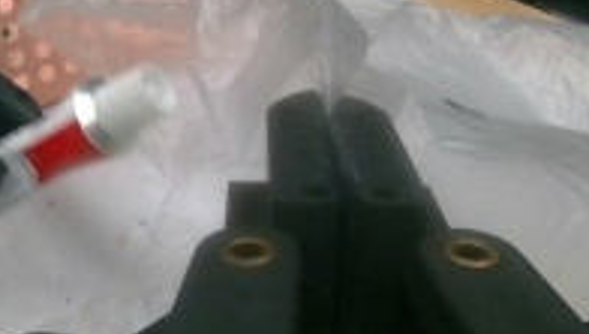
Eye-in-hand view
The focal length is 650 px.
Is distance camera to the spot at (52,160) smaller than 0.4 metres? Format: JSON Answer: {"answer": true}
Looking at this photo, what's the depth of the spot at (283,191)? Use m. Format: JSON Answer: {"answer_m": 0.082}
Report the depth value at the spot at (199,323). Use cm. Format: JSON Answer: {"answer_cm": 6.1}
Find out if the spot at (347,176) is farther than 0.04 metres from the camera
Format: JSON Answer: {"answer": true}
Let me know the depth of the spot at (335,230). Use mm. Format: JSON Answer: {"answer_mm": 81}
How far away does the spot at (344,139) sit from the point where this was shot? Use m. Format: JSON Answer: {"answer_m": 0.096}
